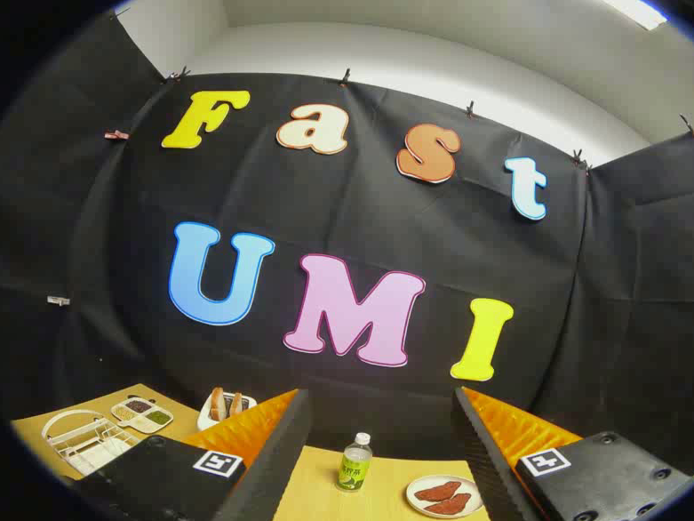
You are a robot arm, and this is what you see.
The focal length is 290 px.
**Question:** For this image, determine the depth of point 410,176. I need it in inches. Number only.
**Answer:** 31.3

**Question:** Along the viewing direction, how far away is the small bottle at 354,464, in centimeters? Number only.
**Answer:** 42.9

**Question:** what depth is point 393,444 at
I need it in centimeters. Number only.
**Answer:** 69.7

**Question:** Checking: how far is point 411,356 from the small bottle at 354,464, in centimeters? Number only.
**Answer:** 38.7

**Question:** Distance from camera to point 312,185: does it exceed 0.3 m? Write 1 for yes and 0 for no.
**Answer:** 1

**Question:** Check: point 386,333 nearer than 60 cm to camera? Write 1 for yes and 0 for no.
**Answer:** 0

